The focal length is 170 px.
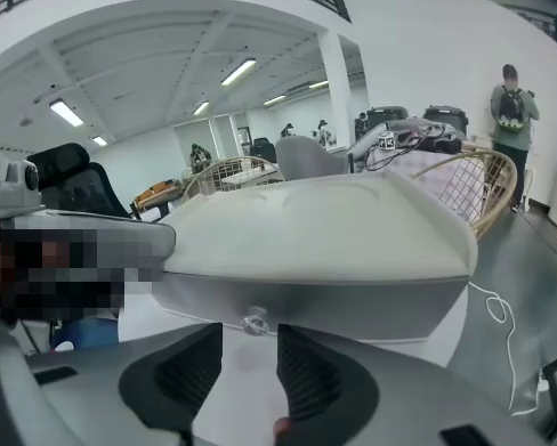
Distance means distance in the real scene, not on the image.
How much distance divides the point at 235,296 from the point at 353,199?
0.115 m

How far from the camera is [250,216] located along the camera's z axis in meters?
0.144

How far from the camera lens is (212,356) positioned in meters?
0.073

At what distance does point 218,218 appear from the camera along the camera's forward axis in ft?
0.473

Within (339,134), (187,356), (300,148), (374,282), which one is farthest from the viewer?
(339,134)

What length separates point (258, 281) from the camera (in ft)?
0.334

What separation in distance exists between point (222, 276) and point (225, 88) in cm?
549.3

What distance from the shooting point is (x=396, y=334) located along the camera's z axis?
0.091 meters

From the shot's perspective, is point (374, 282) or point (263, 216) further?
point (263, 216)

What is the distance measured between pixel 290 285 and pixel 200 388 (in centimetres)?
7.6

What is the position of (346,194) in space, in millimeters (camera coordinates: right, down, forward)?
(57, -24, 144)

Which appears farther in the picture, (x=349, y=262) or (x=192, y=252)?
(x=192, y=252)

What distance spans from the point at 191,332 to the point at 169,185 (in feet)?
21.268

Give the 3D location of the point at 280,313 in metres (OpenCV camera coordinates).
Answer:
(0.002, 0.056, 0.100)

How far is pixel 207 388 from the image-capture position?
0.062 meters

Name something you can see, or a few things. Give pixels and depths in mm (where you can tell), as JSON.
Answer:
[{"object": "box", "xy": [322, 228], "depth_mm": 123}, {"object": "small round knob", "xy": [255, 322]}]

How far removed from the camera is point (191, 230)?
0.135 m

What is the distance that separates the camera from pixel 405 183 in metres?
0.135
